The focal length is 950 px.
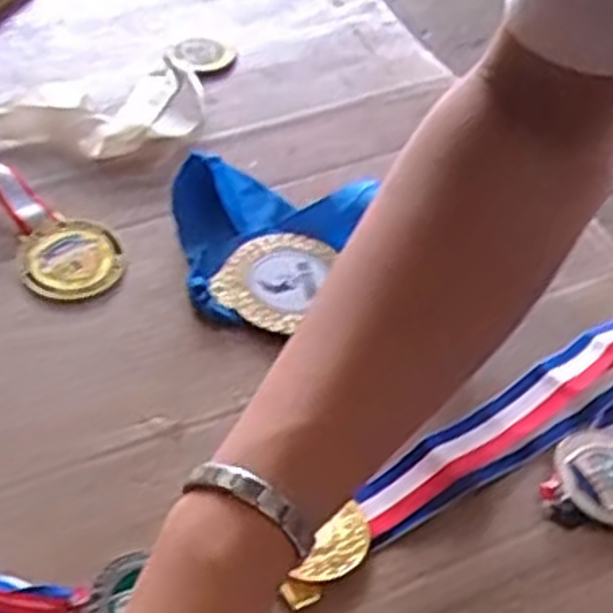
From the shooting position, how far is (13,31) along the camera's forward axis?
0.67 m

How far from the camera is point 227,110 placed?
62.3 centimetres

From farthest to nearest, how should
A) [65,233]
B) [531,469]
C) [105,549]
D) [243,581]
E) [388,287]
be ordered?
[65,233] → [531,469] → [105,549] → [388,287] → [243,581]

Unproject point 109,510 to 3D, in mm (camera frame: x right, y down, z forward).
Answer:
(-91, 94, 429)

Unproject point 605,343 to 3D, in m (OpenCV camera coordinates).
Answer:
(0.156, 0.020, 0.513)

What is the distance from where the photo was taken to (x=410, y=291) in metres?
0.36

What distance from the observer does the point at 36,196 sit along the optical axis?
548mm

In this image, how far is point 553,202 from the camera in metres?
0.39

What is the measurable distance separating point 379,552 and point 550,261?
0.15 metres

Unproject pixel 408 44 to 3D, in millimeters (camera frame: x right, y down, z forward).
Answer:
(71, -185, 694)

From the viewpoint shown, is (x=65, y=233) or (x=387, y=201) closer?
(x=387, y=201)

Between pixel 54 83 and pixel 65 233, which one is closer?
pixel 65 233

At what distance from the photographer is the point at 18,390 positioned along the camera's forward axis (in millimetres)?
469

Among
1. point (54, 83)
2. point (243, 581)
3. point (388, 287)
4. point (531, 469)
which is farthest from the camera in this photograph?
point (54, 83)

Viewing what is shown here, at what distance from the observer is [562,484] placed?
45.5cm

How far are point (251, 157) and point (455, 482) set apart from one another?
0.25 meters

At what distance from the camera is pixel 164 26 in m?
0.68

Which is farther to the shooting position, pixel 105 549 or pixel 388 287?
pixel 105 549

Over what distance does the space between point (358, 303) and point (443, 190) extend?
0.185ft

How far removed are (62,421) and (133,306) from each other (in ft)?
0.28

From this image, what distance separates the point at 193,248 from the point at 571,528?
0.815ft

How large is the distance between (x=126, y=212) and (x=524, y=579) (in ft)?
0.97

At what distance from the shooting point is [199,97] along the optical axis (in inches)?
24.40
